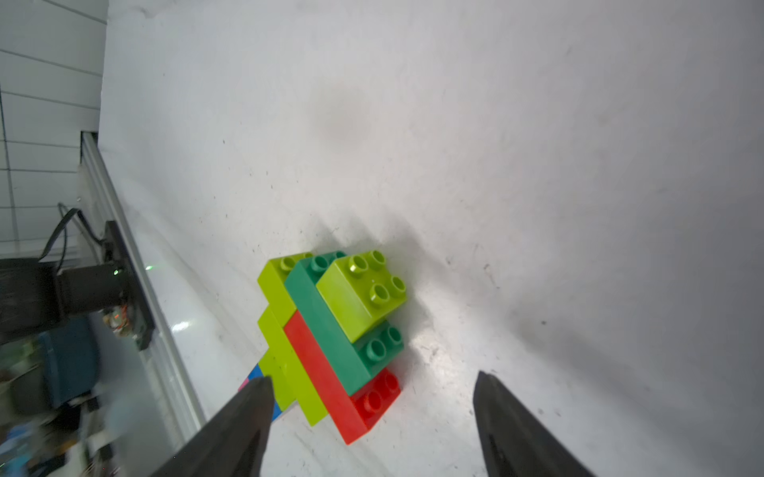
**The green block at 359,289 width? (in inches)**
approx. 1.3 inches

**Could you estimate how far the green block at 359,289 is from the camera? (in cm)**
approx. 12.1 centimeters

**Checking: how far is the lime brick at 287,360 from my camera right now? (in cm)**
approx. 15.0 centimeters

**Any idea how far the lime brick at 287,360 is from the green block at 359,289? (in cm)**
approx. 6.6 centimeters

